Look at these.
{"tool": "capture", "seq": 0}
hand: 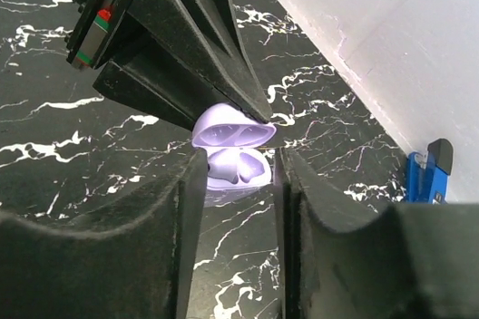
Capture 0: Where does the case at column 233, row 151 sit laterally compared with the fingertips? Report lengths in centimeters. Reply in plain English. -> Best guess: 0.4 centimetres left.
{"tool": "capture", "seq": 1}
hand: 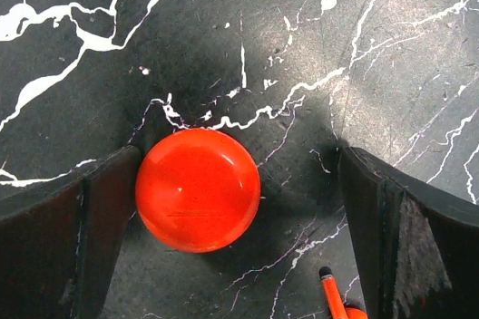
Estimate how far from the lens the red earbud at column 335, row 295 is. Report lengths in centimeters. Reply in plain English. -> About 15.4 centimetres.
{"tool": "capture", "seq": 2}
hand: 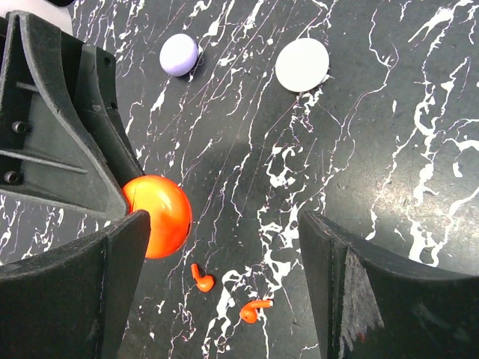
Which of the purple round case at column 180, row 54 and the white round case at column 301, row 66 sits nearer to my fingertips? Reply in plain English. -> The white round case — that one's closer.
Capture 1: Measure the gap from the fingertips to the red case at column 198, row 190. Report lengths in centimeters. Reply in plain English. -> 2.5 centimetres from the fingertips.
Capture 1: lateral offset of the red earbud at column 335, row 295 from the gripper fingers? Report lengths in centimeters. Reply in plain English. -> It's 4.0 centimetres right.
